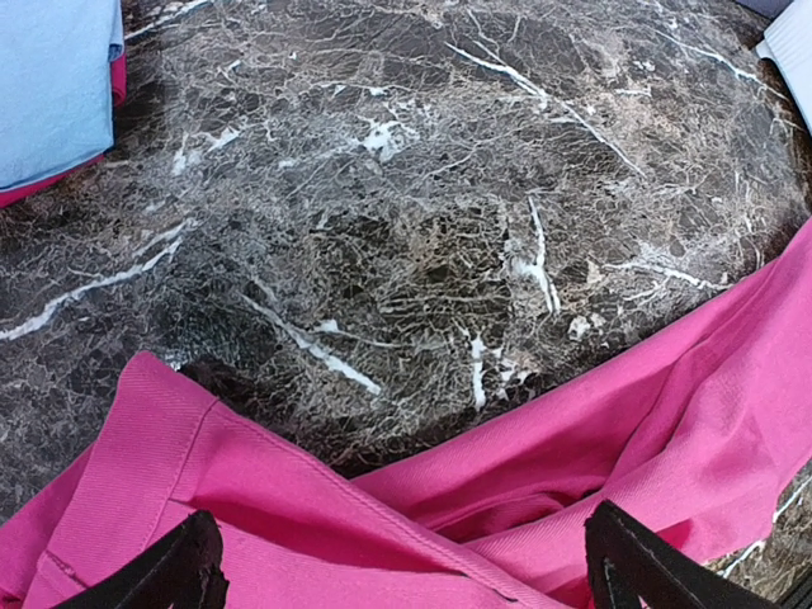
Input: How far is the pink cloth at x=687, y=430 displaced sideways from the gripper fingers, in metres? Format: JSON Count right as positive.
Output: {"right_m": 0.15}
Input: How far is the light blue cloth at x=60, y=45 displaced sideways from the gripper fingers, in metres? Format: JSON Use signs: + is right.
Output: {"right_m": -0.19}
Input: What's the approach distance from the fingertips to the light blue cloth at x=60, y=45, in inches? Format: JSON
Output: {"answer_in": 5}
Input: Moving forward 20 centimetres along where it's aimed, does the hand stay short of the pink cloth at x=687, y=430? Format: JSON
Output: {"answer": false}
